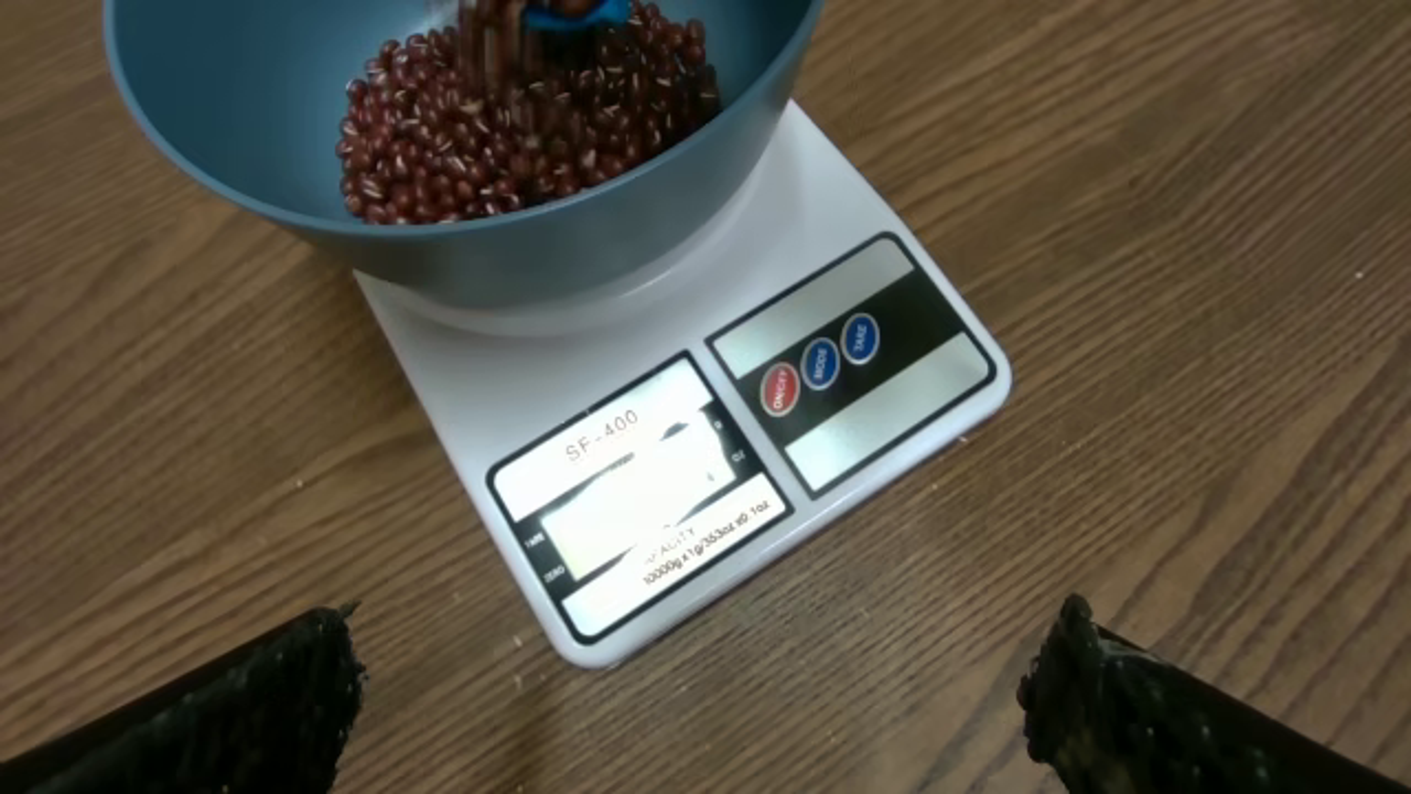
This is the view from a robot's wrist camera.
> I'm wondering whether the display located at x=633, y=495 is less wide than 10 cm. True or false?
True.
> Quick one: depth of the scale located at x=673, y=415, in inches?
About 8.0 in.
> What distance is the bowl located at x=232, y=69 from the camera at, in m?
About 0.187 m.
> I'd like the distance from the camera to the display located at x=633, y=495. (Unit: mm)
About 198 mm.
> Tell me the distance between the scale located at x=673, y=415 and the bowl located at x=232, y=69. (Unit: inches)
About 5.9 in.
